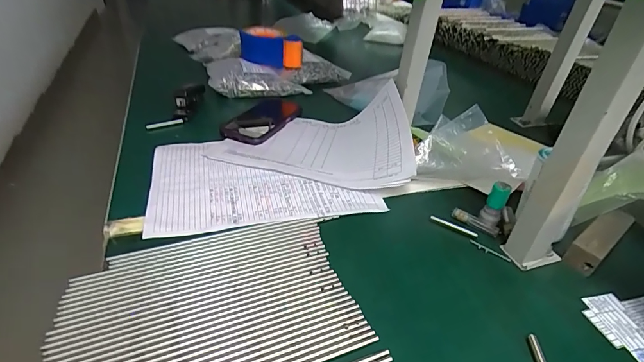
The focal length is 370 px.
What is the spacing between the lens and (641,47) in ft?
0.943

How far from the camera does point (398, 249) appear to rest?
422 millimetres

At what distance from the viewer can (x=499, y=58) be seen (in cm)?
111.9

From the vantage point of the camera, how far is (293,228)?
43.9cm

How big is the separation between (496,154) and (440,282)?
251 millimetres

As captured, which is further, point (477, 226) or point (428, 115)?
point (428, 115)

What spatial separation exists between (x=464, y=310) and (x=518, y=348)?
0.053 meters

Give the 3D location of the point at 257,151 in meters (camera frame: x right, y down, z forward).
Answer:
(-0.100, -0.045, 0.580)

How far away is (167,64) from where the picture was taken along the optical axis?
3.330ft

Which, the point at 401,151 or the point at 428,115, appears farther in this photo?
the point at 428,115

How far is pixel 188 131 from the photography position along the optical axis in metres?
0.660

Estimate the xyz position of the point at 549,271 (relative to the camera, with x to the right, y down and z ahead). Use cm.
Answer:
(26.0, 10.3, 42.9)

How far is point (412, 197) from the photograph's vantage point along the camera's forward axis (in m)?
0.528

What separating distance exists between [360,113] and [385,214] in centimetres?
26.2

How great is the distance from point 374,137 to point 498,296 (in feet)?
1.036

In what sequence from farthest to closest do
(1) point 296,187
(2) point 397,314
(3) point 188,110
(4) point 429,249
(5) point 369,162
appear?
(3) point 188,110 > (5) point 369,162 > (1) point 296,187 > (4) point 429,249 > (2) point 397,314

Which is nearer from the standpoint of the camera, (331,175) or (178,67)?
(331,175)

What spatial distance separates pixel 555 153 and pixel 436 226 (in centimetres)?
16.4

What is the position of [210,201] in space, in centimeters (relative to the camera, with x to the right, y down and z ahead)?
(-13.9, 2.6, 46.8)

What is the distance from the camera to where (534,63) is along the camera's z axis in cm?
102.0

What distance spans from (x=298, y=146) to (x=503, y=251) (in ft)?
1.092

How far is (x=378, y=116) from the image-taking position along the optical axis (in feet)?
2.112

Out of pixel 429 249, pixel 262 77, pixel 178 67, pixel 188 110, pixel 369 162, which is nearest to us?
pixel 429 249
